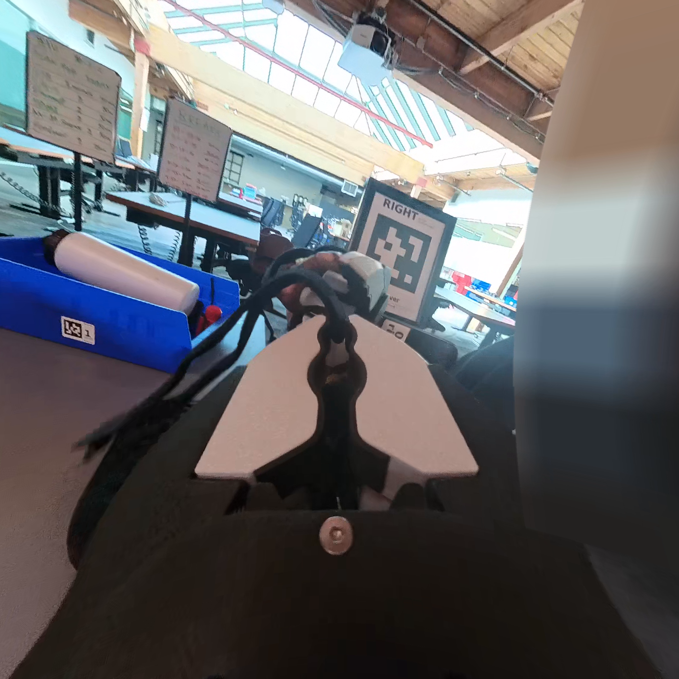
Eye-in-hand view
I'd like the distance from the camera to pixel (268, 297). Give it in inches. Its depth is about 5.8 inches.
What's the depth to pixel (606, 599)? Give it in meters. It's about 0.045 meters away.
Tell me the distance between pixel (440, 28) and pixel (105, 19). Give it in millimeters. They're about 5283 millimeters apart.
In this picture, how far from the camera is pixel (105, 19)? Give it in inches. It's about 179.6 inches away.
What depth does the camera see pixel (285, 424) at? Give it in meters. Depth: 0.074 meters.
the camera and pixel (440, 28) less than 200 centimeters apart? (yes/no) no
